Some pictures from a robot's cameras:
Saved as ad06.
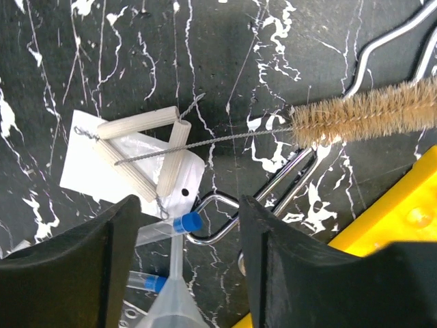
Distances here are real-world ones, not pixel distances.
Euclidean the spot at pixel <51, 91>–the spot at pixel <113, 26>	62 mm
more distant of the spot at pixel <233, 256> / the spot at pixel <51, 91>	The spot at pixel <233, 256>
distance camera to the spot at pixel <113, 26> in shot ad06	175 mm
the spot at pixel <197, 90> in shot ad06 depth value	185 mm
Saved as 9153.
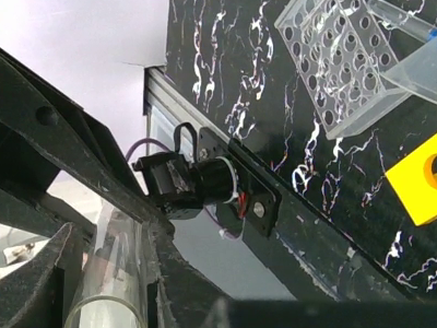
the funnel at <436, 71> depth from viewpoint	356 mm
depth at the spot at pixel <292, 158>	562 mm
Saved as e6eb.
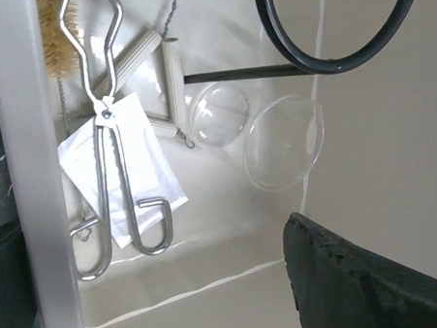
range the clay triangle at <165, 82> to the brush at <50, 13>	78 mm
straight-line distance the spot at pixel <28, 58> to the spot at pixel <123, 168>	173 mm
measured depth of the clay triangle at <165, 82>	257 mm
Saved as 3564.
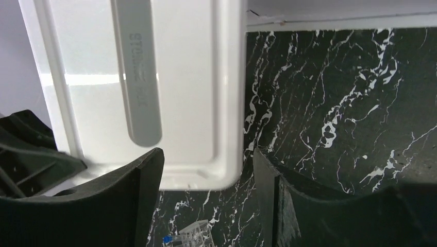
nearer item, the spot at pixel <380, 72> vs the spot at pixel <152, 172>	The spot at pixel <152, 172>
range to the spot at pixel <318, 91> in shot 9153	505 mm
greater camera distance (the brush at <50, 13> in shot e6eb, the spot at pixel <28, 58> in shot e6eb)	The brush at <50, 13> in shot e6eb
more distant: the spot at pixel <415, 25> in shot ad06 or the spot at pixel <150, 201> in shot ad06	The spot at pixel <150, 201> in shot ad06
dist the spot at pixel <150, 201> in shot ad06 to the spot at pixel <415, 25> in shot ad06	190 mm
